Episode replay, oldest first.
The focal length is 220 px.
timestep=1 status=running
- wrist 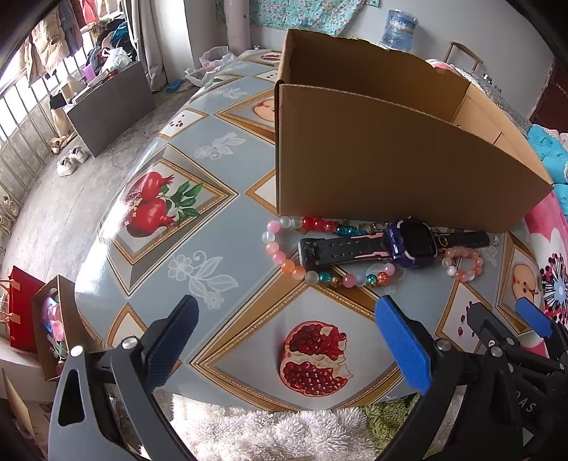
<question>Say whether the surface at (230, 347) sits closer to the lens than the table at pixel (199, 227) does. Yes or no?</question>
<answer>Yes.</answer>
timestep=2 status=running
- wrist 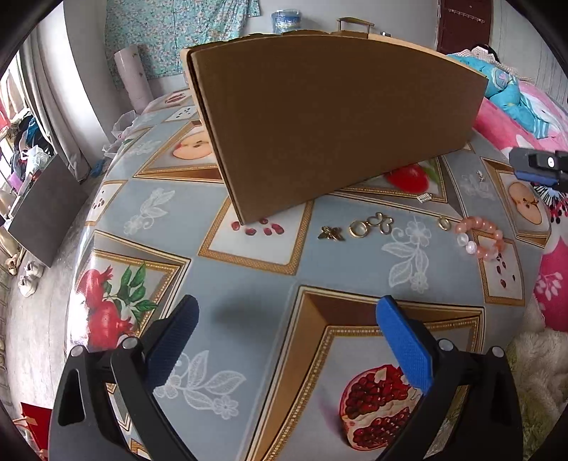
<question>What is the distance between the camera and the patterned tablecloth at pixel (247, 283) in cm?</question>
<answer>12.0</answer>
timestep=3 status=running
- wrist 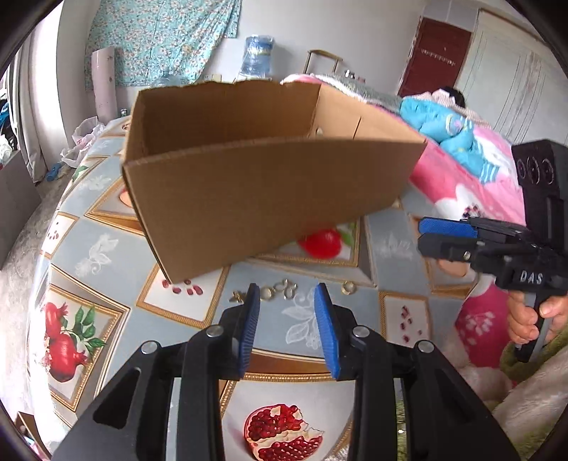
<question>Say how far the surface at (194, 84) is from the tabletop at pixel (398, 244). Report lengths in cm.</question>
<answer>31.9</answer>
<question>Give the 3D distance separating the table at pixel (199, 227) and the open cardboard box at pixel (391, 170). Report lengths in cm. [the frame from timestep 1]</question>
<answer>14.6</answer>
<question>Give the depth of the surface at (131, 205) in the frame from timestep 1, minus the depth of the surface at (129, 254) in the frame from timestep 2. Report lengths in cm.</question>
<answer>4.0</answer>
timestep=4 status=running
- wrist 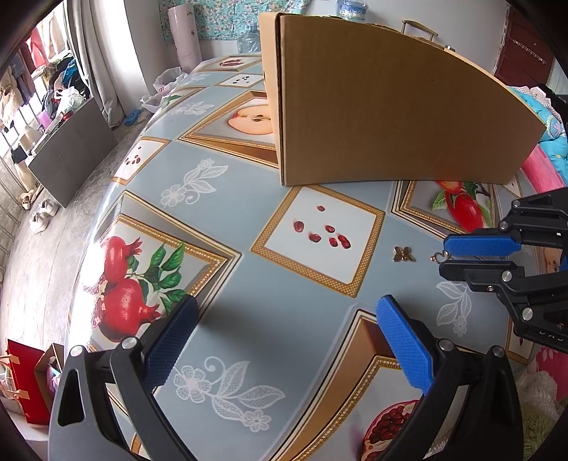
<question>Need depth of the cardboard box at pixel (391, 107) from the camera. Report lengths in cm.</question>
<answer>9.1</answer>
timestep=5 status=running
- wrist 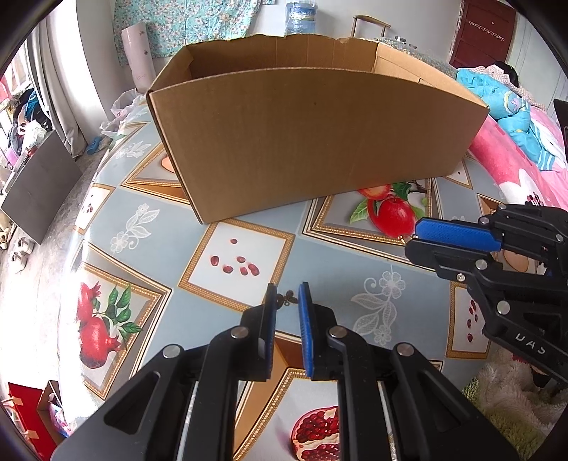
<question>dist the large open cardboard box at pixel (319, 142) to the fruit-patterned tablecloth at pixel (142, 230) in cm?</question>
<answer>15.4</answer>
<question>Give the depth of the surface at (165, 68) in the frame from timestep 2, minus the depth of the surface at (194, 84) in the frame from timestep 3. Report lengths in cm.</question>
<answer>98.0</answer>
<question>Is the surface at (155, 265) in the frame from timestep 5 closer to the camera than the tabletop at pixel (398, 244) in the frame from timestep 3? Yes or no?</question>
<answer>Yes.</answer>
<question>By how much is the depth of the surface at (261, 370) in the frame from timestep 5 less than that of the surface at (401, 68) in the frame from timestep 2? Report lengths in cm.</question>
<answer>2.0</answer>
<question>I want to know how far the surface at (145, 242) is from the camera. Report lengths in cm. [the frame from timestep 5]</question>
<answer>15.1</answer>
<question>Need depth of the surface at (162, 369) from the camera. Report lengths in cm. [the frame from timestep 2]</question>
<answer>6.4</answer>
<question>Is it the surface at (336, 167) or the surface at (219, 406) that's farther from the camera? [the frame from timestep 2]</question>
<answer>surface at (336, 167)</answer>
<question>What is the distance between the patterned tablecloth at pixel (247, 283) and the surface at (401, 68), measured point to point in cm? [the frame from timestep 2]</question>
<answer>15.4</answer>
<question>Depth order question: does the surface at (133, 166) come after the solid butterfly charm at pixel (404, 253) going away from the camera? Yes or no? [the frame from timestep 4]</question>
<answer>Yes.</answer>
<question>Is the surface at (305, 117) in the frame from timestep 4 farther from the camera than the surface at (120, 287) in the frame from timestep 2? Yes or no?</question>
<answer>No.</answer>
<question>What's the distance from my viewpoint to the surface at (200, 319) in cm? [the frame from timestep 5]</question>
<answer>12.5</answer>
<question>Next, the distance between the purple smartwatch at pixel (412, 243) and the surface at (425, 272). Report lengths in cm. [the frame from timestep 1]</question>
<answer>3.2</answer>
